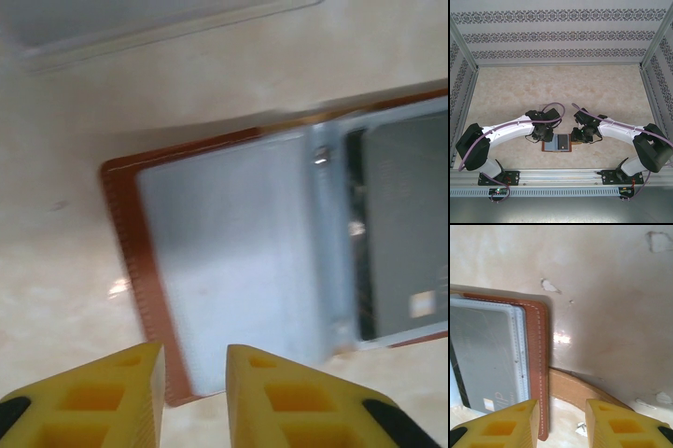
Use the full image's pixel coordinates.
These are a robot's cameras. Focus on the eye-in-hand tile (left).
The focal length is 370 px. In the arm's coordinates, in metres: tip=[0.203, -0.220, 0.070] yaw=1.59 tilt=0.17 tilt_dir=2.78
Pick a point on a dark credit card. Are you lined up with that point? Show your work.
Dark credit card: at (423, 215)
Spot straight below the gripper: (186, 273)
Gap right in the image ≈ 0.088 m
Gap up in the image ≈ 0.025 m
Image right, in the arm's axes = (cos(yaw), sin(yaw)) = (cos(1.59), sin(1.59)) = (-0.019, 1.000)
Image up, in the arm's axes = (-sin(yaw), cos(yaw)) = (-1.000, -0.019)
Move = gap right × image right + gap up × image up = 0.088 × (-0.019, 1.000) + 0.025 × (-1.000, -0.019) = (-0.027, 0.088) m
New position = tip + move = (0.203, -0.220) + (-0.027, 0.088) = (0.176, -0.132) m
Distance to move = √((-0.027)² + 0.088²) = 0.092 m
Lined up (within 0.02 m)? 0.092 ≥ 0.02, so no
